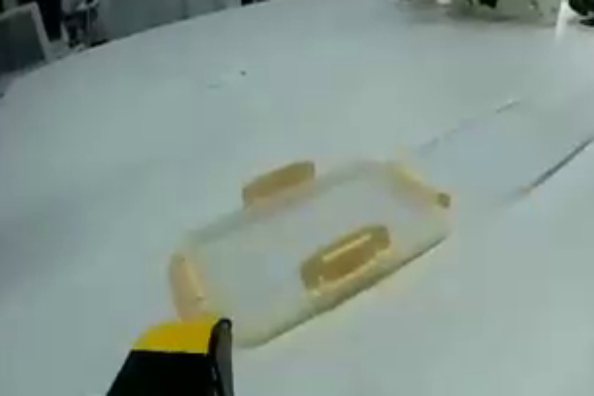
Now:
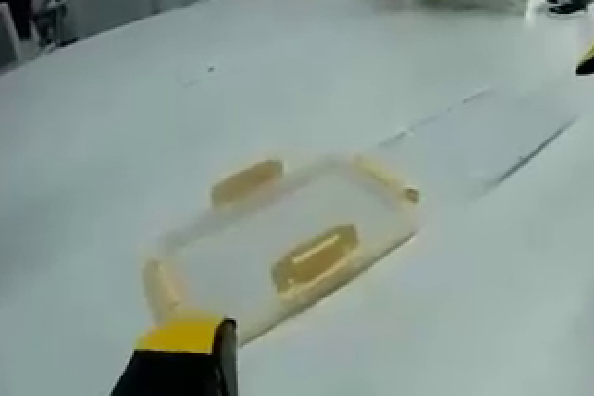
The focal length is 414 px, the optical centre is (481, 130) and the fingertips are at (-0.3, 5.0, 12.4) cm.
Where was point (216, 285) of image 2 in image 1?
[242, 281]
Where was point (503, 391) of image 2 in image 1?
out of view
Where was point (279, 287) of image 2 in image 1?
[307, 285]
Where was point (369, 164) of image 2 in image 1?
[400, 169]
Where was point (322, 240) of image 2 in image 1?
[352, 240]
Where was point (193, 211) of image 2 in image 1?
[221, 210]
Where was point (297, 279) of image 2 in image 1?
[326, 277]
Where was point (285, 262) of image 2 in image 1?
[314, 260]
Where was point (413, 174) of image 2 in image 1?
[445, 180]
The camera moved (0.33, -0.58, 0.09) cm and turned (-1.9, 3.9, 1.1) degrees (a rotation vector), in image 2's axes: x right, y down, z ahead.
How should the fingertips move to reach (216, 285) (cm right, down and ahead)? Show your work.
Match in image 1: (242, 281)
Lens distortion: too large to triangulate
Estimated depth ~ 20.8 cm
Right of the camera ~ -16.6 cm
Down from the camera ~ 9.7 cm
Offset = (right, down, depth) - fingertips = (-16.6, 9.7, 20.8) - (-0.3, 5.0, 12.4) = (-16.3, 4.7, 8.4) cm
Would closing now pinch that exact spot? no
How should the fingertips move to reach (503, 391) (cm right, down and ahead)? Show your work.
Match in image 1: out of view, so can't triangulate
Estimated depth ~ 18.0 cm
Right of the camera ~ 1.1 cm
Down from the camera ~ 13.2 cm
Offset = (right, down, depth) - fingertips = (1.1, 13.2, 18.0) - (-0.3, 5.0, 12.4) = (1.4, 8.2, 5.6) cm
Would closing now pinch that exact spot? no
